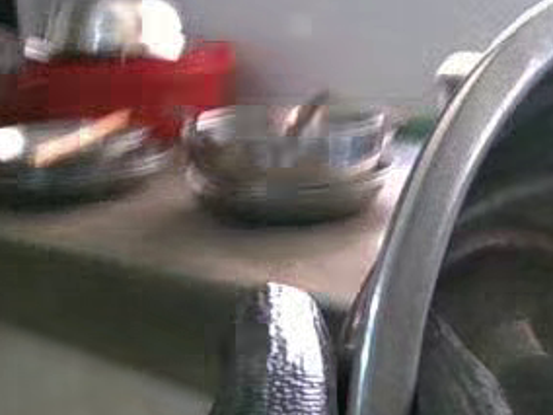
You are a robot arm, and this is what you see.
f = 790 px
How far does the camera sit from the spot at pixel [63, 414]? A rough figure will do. 66 centimetres
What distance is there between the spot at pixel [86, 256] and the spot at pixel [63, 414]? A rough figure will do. 19 centimetres
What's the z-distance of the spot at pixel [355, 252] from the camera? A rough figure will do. 50 centimetres
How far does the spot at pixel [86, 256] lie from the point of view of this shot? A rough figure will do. 55 centimetres
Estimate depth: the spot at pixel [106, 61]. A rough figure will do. 96 centimetres
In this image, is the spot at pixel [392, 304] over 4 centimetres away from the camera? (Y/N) Y
